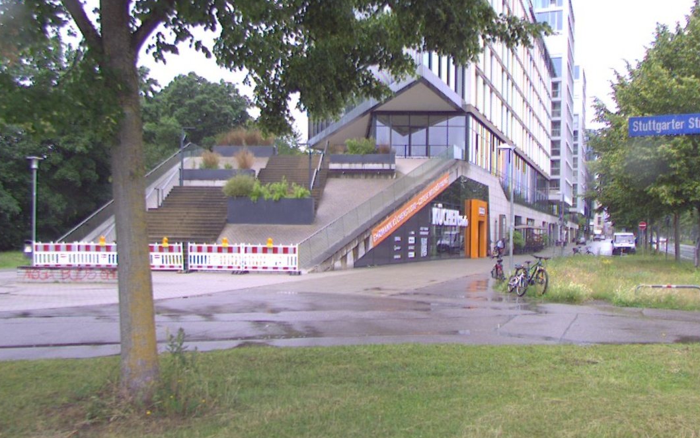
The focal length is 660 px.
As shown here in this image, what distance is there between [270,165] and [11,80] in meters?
35.1

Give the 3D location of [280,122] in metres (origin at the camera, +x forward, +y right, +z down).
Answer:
(9.11, -0.96, -1.28)

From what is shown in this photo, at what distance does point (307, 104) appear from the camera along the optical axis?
28.5ft

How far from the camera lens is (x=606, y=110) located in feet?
101

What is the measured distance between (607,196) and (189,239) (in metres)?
23.1

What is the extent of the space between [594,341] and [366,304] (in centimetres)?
549

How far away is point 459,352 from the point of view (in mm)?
8672

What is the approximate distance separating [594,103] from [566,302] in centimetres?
2530

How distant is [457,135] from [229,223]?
21.9 metres

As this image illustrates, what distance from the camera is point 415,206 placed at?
35404 mm

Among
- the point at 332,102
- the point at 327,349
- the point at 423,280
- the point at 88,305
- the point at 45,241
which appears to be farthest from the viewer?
the point at 45,241

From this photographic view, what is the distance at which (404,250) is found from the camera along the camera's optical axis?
3395 centimetres

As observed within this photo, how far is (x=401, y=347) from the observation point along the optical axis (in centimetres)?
882

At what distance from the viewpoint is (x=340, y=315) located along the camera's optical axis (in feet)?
40.9

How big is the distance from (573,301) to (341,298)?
581 centimetres

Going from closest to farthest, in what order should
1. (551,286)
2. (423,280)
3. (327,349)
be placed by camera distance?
(327,349), (551,286), (423,280)

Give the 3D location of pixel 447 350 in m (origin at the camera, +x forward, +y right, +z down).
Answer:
(8.76, 1.31, 1.70)

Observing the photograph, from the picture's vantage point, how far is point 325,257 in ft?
86.4

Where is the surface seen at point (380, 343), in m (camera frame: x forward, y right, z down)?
(9.15, 0.43, 1.68)

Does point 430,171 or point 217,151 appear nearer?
point 217,151

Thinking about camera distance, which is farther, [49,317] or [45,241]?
[45,241]

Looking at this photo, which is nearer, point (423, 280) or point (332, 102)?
point (332, 102)

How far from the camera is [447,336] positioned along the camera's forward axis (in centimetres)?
1005
